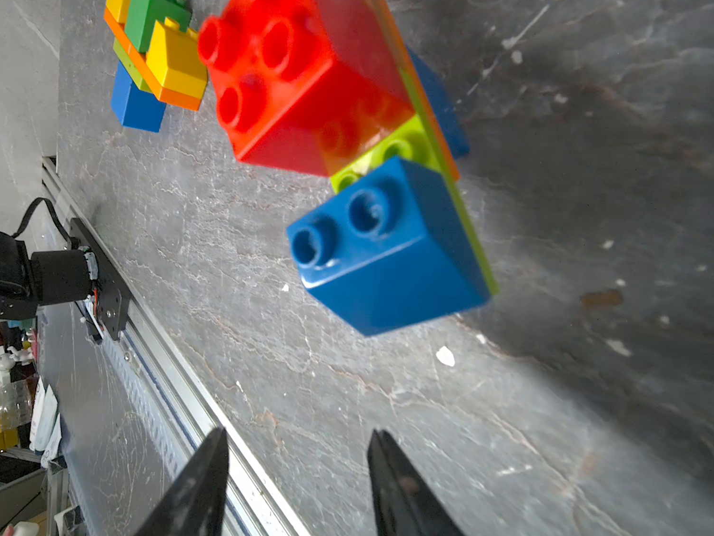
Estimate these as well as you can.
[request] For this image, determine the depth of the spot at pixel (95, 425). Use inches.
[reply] Approximately 17.4 inches.
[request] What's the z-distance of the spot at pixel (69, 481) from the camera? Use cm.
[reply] Approximately 56.5 centimeters.
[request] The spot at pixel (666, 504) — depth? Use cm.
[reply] Approximately 12.1 centimeters.
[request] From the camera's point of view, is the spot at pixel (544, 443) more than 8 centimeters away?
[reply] Yes.
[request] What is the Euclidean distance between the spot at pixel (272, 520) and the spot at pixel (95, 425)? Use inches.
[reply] Approximately 16.2 inches.
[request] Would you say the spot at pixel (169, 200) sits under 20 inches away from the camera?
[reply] Yes.
